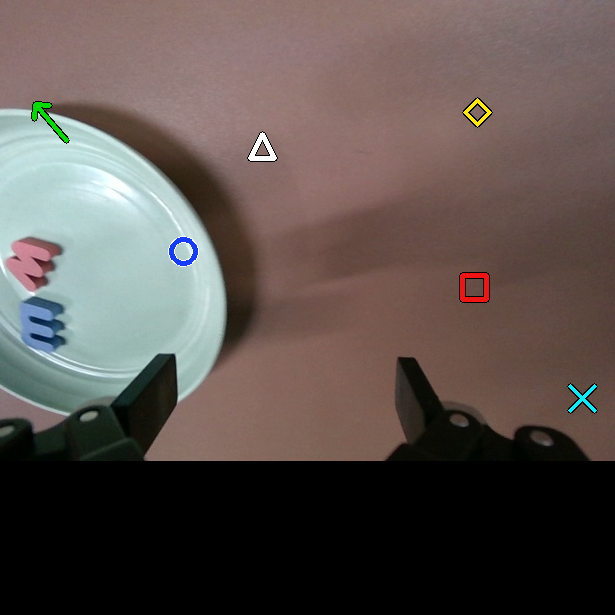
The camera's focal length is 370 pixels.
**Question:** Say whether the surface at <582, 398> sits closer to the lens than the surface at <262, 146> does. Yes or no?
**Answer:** No.

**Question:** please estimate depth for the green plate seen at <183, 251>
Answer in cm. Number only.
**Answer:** 22.2

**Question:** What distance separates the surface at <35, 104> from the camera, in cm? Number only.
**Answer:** 20.8

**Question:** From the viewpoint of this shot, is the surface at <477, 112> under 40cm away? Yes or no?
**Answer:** Yes.

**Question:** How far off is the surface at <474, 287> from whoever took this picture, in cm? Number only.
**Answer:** 22.0

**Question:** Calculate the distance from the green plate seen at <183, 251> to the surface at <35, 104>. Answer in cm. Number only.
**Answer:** 11.6

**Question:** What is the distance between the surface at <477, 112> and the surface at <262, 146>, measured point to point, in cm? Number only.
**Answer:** 11.3

